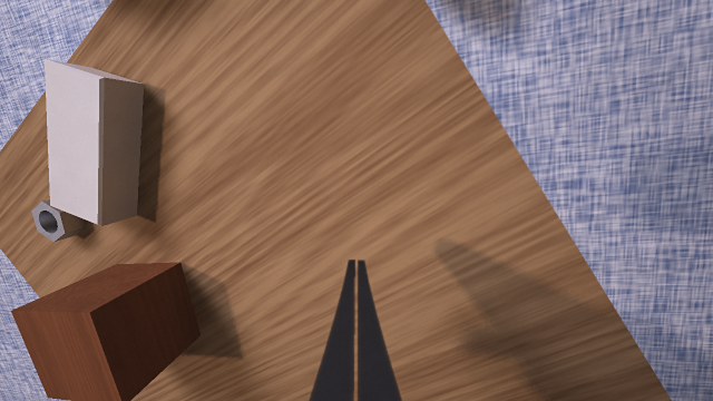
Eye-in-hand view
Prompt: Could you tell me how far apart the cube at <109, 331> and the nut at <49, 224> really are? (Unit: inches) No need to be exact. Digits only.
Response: 5

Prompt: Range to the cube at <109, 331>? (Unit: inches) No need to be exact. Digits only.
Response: 6

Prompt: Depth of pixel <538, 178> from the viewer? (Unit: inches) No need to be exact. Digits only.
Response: 6

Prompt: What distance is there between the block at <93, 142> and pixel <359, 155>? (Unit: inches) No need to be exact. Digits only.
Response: 6

